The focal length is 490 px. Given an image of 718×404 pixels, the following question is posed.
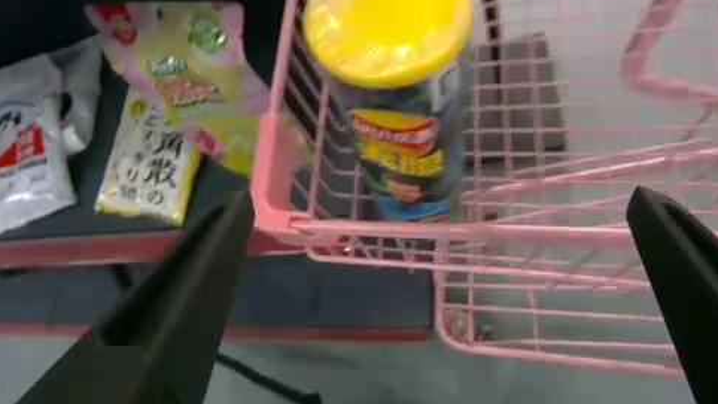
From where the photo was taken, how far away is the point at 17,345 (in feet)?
3.934

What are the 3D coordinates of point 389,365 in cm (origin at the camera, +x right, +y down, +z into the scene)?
(6.1, 32.5, 95.3)

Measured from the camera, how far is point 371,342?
3.212ft

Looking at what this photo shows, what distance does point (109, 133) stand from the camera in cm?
68.9

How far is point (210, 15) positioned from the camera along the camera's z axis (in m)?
0.415

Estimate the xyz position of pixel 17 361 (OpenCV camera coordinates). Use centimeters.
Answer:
(-78.4, 37.0, 118.4)

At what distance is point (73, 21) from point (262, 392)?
723 millimetres

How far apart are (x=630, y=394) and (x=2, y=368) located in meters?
1.350

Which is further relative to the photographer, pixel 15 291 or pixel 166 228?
pixel 15 291

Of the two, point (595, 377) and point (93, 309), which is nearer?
point (595, 377)

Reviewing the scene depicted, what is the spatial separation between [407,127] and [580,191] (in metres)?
0.804

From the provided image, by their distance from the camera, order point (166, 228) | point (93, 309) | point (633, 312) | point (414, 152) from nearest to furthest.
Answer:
point (414, 152) → point (166, 228) → point (633, 312) → point (93, 309)

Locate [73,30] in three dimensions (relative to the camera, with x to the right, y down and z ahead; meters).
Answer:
(-0.396, -0.239, 0.730)

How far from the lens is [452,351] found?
918 mm

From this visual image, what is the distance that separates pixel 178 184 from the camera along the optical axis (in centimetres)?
59.1

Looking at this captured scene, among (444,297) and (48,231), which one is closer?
(48,231)

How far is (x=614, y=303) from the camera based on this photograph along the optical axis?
83.2cm

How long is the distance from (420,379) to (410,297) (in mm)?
182

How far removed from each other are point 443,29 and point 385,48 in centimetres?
2.4

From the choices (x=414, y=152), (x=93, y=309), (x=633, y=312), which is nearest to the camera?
(x=414, y=152)

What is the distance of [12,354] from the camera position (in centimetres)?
119.6

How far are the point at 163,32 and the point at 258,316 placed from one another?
25.23 inches

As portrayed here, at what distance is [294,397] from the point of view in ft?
3.188
